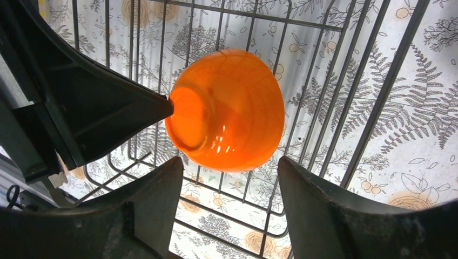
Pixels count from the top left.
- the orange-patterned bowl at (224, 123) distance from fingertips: 36 mm
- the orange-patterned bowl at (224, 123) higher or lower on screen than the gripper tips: higher
